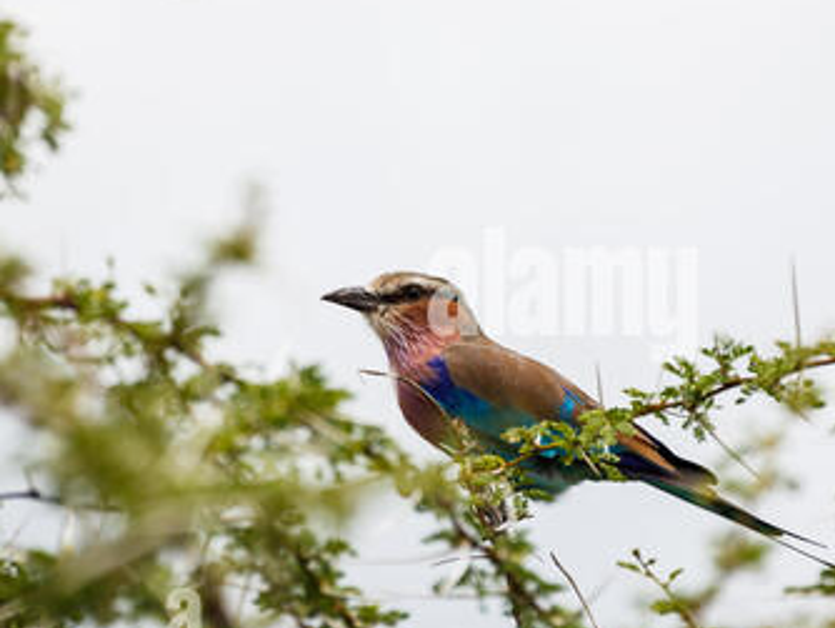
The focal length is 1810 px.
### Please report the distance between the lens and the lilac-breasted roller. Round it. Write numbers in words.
One hundred nine centimetres.

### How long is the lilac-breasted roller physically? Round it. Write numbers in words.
Thirty-four centimetres.

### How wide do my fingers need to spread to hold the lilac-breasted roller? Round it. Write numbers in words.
Seven centimetres.

